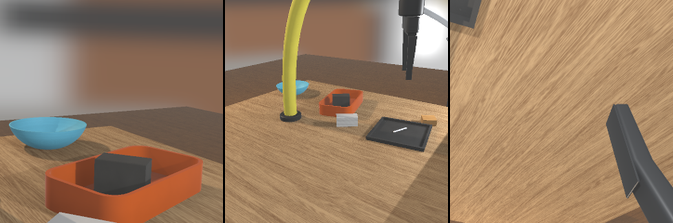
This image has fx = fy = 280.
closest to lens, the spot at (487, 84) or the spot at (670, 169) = spot at (487, 84)
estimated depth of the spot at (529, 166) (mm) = 666
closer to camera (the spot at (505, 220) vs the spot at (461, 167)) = spot at (461, 167)
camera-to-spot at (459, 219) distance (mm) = 896
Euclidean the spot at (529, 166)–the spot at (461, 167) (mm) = 159
